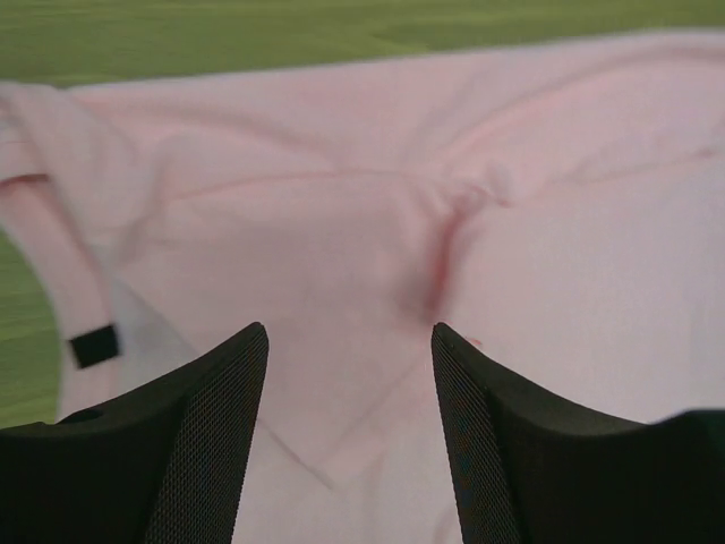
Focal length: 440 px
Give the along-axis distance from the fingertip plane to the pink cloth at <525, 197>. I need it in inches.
5
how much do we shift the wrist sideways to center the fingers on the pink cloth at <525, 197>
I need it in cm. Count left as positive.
-10
